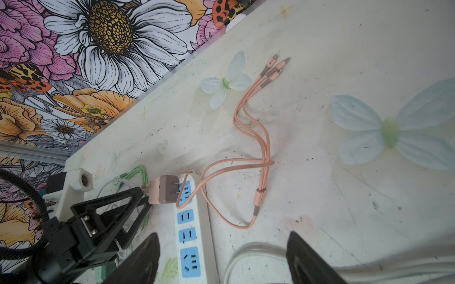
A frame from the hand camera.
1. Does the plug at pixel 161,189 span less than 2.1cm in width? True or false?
False
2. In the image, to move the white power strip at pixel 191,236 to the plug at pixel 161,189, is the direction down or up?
Up
